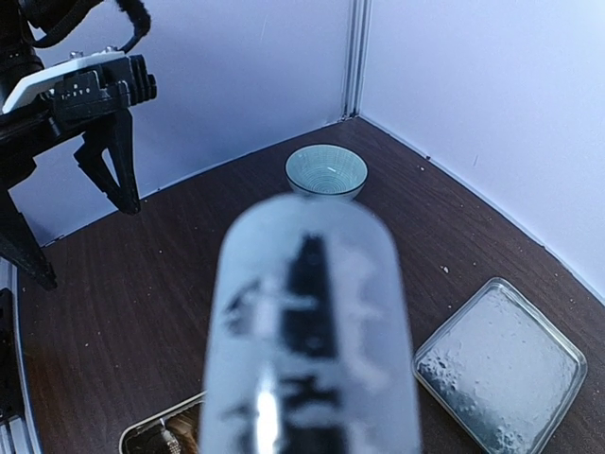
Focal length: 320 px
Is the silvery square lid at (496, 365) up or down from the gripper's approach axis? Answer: Down
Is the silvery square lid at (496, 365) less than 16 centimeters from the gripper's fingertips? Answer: No
